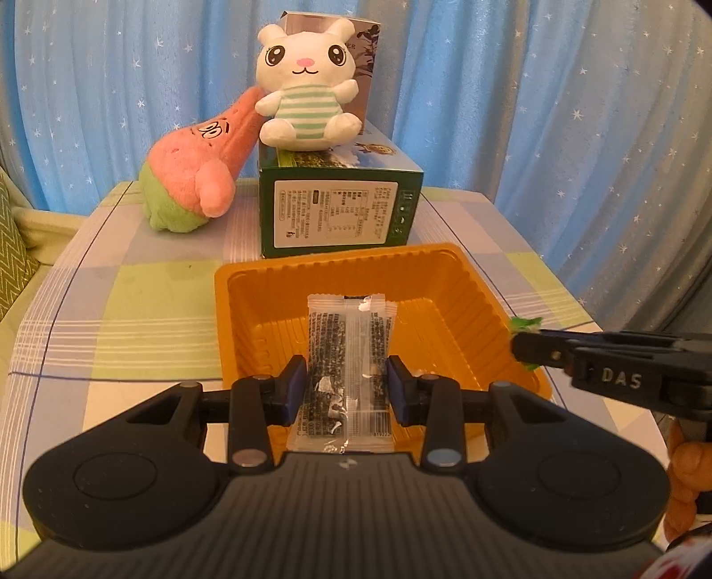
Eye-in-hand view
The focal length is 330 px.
Of pixel (565, 140) and pixel (291, 199), the camera is closer to pixel (291, 199).
From the lens, pixel (293, 245) is about 419mm away.
Given pixel (158, 323) and pixel (437, 557), the farther one from the lens is pixel (158, 323).
Along the camera's viewing axis, pixel (80, 395) is 236mm out.
The direct distance between pixel (291, 199) and pixel (80, 395) works out to 323mm.
The straight-line distance between pixel (565, 140) and pixel (158, 323) is 882mm.
The real-world distance between pixel (156, 283) and pixel (437, 557) is approximately 412mm.
From the lens, pixel (156, 283) is about 362mm away.
